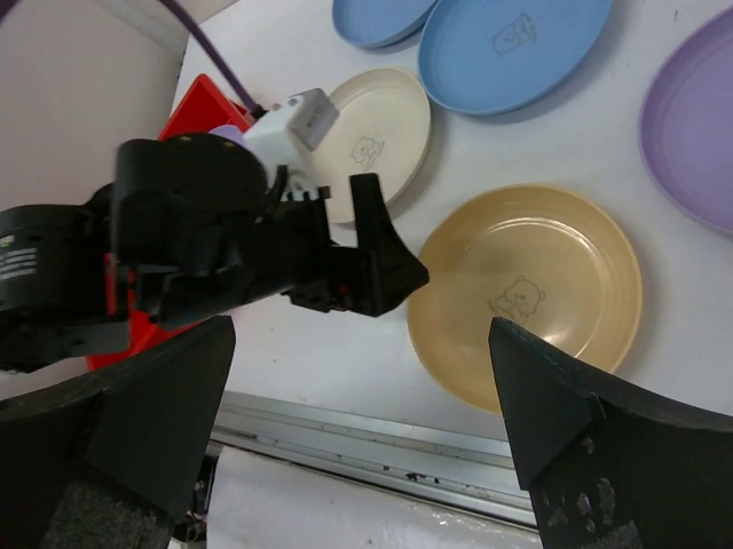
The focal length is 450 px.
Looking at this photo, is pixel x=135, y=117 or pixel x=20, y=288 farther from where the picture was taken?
pixel x=135, y=117
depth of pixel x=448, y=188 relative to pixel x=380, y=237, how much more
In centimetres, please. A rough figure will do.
15 centimeters
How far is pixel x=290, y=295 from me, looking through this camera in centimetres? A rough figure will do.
34 centimeters
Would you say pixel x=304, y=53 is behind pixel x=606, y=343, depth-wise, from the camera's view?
yes
